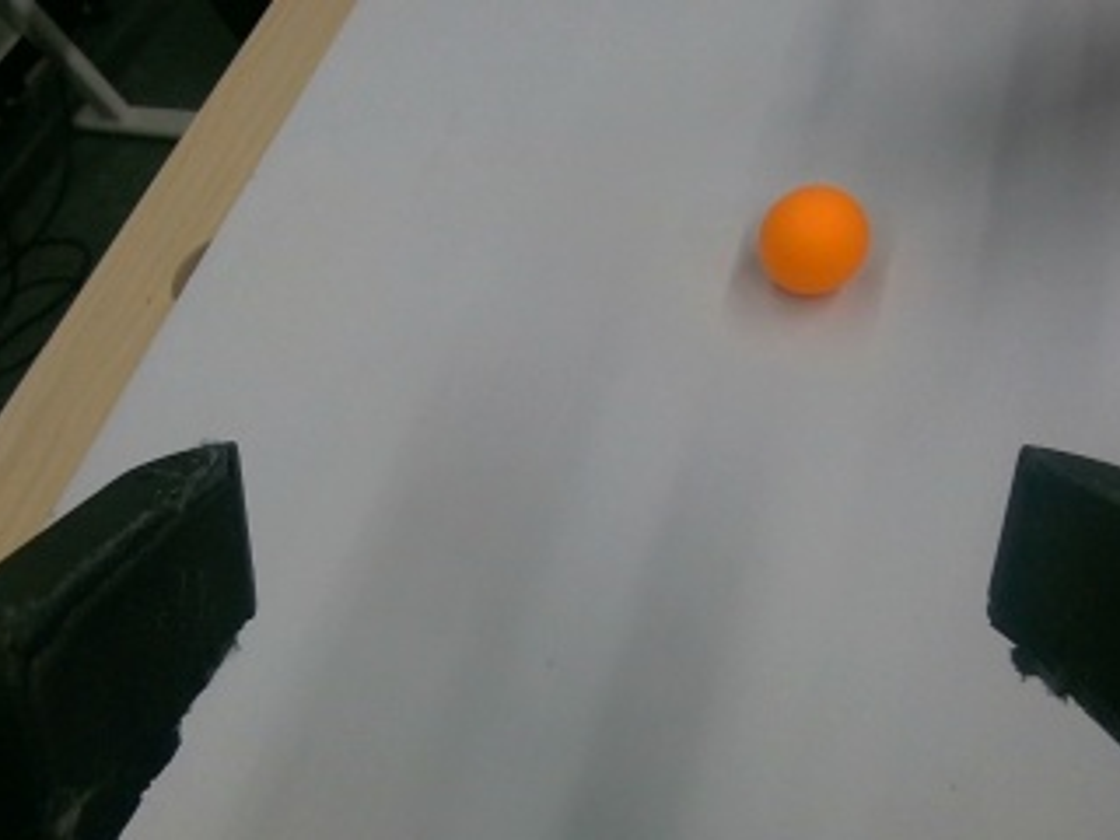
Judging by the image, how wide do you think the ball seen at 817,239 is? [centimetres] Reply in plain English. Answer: To grasp the ball seen at 817,239, the gripper must open about 4.0 cm.
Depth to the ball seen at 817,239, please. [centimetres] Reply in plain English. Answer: The camera is separated from the ball seen at 817,239 by 27.3 cm.
